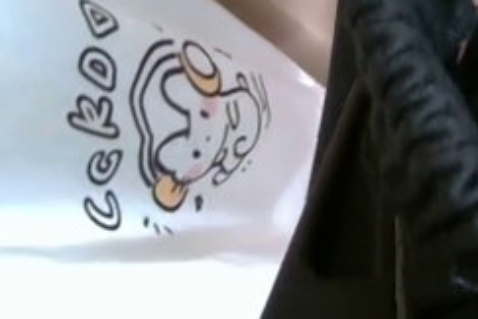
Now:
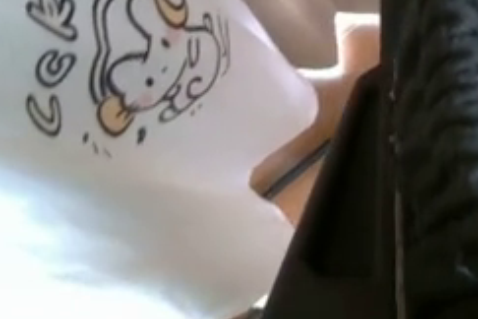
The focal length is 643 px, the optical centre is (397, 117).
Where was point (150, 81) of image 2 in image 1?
[197, 153]
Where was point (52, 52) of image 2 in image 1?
[99, 152]
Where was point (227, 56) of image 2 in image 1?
[267, 108]
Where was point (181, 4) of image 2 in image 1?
[213, 72]
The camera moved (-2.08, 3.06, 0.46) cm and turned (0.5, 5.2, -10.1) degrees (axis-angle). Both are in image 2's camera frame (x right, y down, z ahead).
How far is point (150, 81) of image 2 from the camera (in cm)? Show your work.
Match in image 1: (197, 153)
Lens distortion: small
Corrected for the turn = (197, 153) rotated by (-0.5, -5.2, 10.1) degrees = (127, 118)
Shift in y = 118 - 81 = 37 px
Pixels from centre = 118 - 117 = 1 px
Depth = (focal length * move down - pixels from centre * move ahead) / shift = (643 * 3.06 - 1 * 0.46) / 37 = (1967.58 - 0.46) / 37 = 1967.12 / 37 = 53.2 cm
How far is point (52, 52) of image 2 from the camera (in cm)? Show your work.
Match in image 1: (99, 152)
Lens distortion: small
Corrected for the turn = (99, 152) rotated by (-0.5, -5.2, 10.1) degrees = (23, 99)
Shift in y = 99 - 52 = 47 px
Pixels from centre = 99 - 117 = -18 px
Depth = (focal length * move down - pixels from centre * move ahead) / shift = (643 * 3.06 - (-18) * 0.46) / 47 = (1967.58 - (-8.28)) / 47 = 1975.86 / 47 = 42.0 cm
